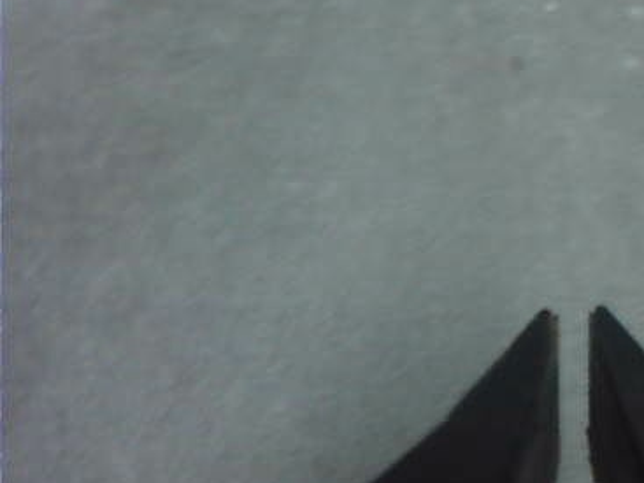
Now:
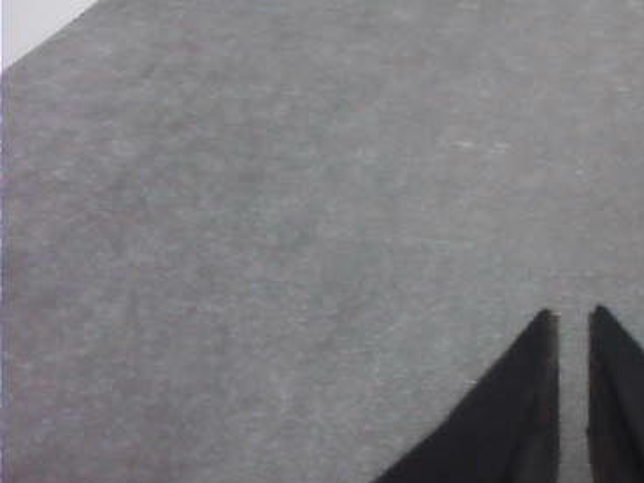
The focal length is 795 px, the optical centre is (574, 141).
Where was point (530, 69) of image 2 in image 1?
[360, 93]
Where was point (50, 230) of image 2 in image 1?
out of view
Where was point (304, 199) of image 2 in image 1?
[132, 265]
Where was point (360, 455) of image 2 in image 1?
out of view
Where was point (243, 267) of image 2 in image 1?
[74, 348]
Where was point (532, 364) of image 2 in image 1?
on the gripper
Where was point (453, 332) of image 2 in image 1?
[291, 394]
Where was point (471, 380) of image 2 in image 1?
[309, 441]
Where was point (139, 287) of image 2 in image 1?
out of view
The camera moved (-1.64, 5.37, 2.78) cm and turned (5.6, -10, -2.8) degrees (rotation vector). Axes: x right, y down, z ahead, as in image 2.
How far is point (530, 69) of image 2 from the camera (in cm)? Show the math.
Match in image 1: (360, 93)
Lens distortion: small
Without the rotation = (360, 93) rotated by (-5.6, 10, 2.8) degrees = (504, 164)
Disparity in y = 164 - 69 = 95 px
Pixels from centre = 164 - 141 = 23 px
Depth = (focal length * move down - pixels from centre * move ahead) / disparity = (795 * 5.37 - 23 * 2.78) / 95 = (4269.15 - 63.94) / 95 = 4205.21 / 95 = 44.3 cm
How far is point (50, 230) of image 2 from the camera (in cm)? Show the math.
Match in image 1: out of view, so can't triangulate
Estimated depth: about 29.8 cm
